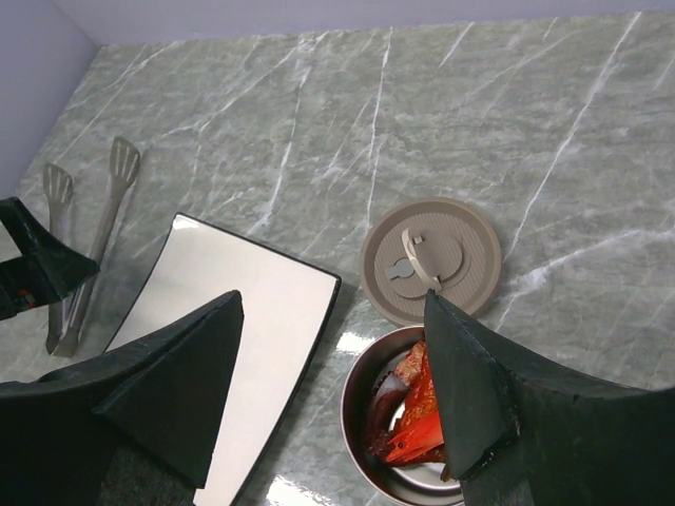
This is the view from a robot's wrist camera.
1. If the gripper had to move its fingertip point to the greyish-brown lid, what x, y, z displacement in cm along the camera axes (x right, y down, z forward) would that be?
(7.8, -2.5, 19.4)
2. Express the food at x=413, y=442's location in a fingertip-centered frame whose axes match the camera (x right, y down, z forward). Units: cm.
(4.6, 9.6, 9.6)
